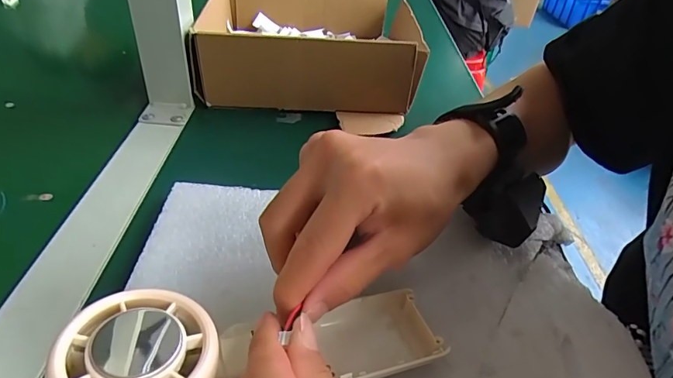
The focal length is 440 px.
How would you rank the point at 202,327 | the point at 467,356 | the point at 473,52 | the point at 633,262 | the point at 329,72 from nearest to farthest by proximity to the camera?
the point at 202,327 → the point at 467,356 → the point at 633,262 → the point at 329,72 → the point at 473,52

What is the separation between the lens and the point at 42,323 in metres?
0.23

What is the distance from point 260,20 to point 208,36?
18.7 cm

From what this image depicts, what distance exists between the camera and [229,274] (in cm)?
25.6

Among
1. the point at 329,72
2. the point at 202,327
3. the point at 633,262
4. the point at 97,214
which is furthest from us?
the point at 329,72

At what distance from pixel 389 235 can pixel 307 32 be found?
39.6cm

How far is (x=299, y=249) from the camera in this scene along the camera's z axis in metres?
0.18

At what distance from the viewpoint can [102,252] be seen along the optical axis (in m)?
0.28

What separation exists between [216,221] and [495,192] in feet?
0.59

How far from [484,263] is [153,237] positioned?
20.9cm

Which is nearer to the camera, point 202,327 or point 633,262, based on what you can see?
point 202,327

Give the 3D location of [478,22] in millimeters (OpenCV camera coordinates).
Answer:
(427, -503, 1314)

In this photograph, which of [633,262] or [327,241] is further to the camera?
[633,262]

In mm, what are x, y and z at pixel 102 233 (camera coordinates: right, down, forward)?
(-152, 29, 287)

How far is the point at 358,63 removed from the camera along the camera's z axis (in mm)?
401

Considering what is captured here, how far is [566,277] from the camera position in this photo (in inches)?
10.78

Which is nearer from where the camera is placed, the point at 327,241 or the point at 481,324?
the point at 327,241

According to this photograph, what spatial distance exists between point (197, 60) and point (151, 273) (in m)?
0.22

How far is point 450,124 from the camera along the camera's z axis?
0.28 metres

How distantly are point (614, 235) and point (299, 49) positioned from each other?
148.4 cm

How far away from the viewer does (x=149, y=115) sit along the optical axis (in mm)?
396

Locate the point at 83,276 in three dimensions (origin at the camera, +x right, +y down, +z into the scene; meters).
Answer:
(-0.148, 0.052, 0.259)

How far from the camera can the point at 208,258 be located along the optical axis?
264 mm
